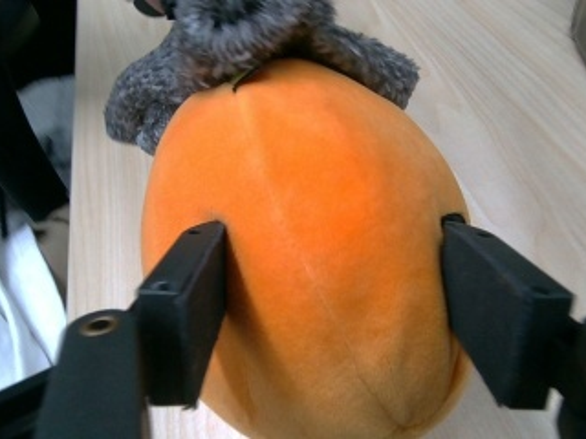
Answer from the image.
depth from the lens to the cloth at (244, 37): 10.4 centimetres
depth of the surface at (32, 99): 156.2 centimetres
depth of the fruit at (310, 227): 8.4 centimetres
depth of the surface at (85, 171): 28.2 centimetres
